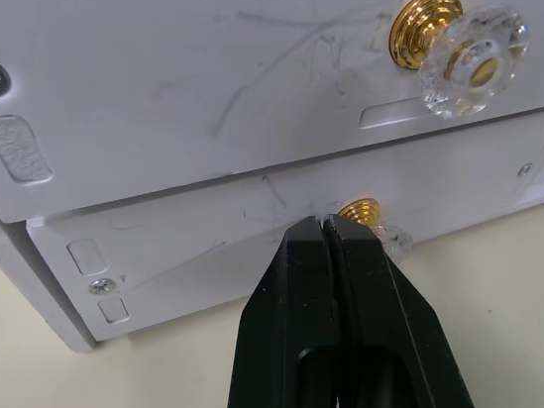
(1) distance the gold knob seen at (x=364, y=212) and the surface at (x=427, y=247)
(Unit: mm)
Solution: They're about 51 mm apart.
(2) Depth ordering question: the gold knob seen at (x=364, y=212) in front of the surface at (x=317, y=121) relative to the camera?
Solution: no
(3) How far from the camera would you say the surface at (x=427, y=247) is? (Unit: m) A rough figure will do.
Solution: The camera is 0.14 m from the surface at (x=427, y=247).
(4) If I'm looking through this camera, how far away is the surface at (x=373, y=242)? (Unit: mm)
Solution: It's about 84 mm away.
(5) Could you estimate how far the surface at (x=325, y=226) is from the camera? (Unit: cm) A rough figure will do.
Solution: 10 cm.
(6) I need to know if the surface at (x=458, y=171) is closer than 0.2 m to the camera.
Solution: yes
